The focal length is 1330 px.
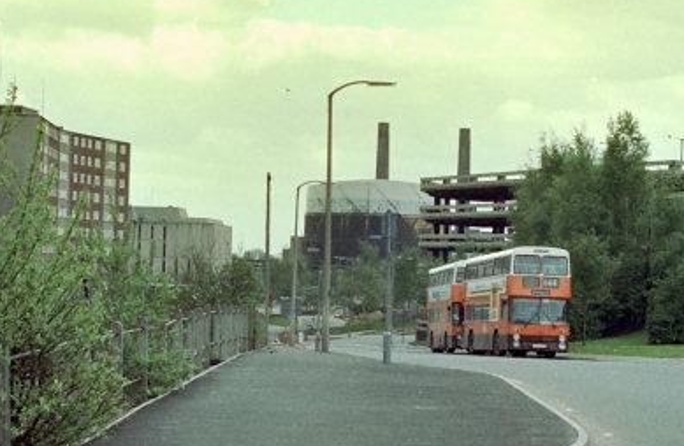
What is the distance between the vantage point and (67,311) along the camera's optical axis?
12795mm

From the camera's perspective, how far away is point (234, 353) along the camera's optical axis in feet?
129

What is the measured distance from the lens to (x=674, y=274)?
251 ft

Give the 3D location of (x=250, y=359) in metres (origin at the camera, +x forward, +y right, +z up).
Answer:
(35.87, -2.48, -3.70)

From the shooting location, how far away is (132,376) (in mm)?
20458

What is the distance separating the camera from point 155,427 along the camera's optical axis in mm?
16546

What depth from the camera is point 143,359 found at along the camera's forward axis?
66.9 feet

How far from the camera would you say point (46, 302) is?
12263mm

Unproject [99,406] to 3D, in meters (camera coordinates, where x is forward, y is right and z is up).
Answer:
(13.42, -2.47, -1.87)

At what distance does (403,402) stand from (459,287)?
38.6 m

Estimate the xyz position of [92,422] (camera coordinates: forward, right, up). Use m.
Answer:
(13.44, -2.55, -2.04)

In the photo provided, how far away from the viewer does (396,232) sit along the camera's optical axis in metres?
38.5

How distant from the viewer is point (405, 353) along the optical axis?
6344 cm

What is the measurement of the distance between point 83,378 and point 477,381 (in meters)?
15.0
